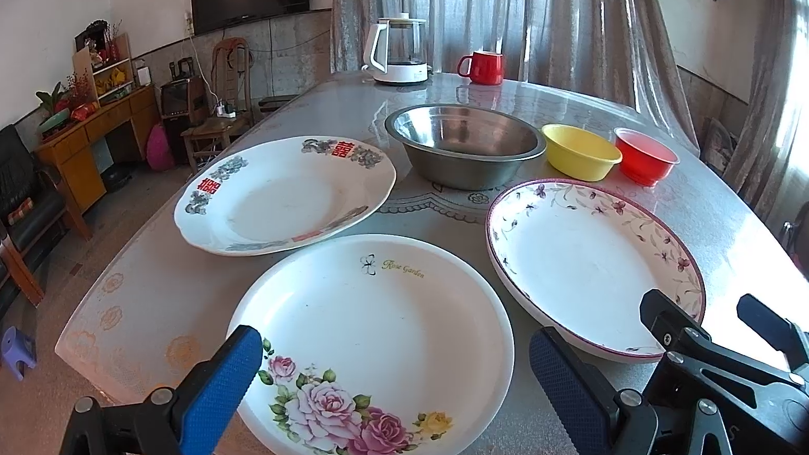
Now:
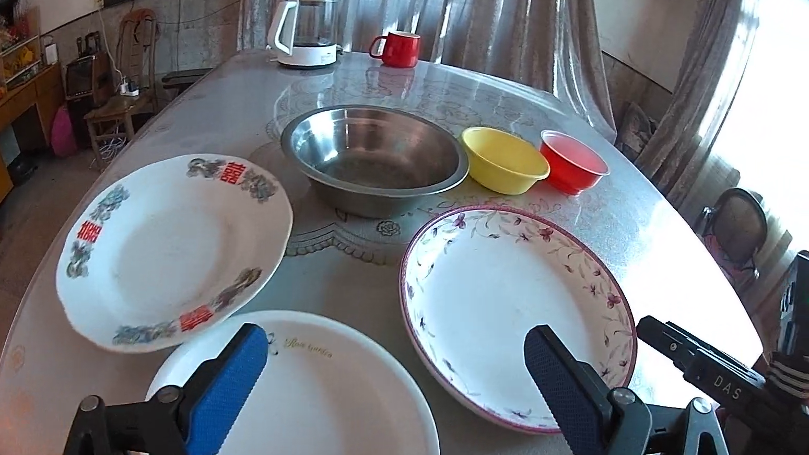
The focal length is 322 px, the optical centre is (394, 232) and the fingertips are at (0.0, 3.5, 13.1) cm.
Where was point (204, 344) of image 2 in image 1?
[311, 256]
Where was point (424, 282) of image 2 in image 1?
[508, 234]
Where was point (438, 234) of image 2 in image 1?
[521, 199]
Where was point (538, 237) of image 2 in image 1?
[612, 210]
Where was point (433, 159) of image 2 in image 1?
[516, 147]
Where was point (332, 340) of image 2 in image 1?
[427, 261]
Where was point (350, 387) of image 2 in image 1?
[438, 303]
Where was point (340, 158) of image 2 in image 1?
[437, 146]
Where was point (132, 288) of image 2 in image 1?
[246, 227]
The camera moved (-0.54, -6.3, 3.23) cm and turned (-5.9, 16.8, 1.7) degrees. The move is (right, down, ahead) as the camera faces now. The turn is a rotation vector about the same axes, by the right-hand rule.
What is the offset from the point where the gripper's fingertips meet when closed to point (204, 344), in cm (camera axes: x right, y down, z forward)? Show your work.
Same point in image 1: (311, 256)
Lens distortion: too large to triangulate
Depth by eye ≈ 14.7 cm
Right of the camera ≈ -10.5 cm
Down from the camera ≈ 6.2 cm
From the fingertips = (right, down, depth) − fingertips = (-10.5, 6.2, 14.7) − (0.0, 3.5, 13.1) = (-10.5, 2.7, 1.6) cm
Would closing now pinch that exact spot? no
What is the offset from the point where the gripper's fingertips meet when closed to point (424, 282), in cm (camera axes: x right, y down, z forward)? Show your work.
Same point in image 1: (508, 234)
Lens distortion: small
Without the rotation = (508, 234) rotated by (5.9, -16.8, -1.7) degrees = (409, 199)
Disparity in y = 199 − 282 = -83 px
Pixels from centre = 199 − 232 = -33 px
Depth = (focal length × move down − pixels from centre × move ahead) / disparity = (322 × (-6.3) − (-33) × 3.23) / (-83) = (-2028.6 − (-106.59)) / (-83) = -1922.01 / (-83) = 23.2 cm
Right of the camera = (x − centre x) × depth / focal length = (424 − 394) × 23.2 / 322 = 2.2 cm
Down from the camera = (y − centre y) × depth / focal length = (282 − 232) × 23.2 / 322 = 3.6 cm
From the fingertips = (right, down, depth) − fingertips = (2.2, 3.6, 23.2) − (0.0, 3.5, 13.1) = (2.2, 0.1, 10.1) cm
Would closing now pinch that exact spot? no
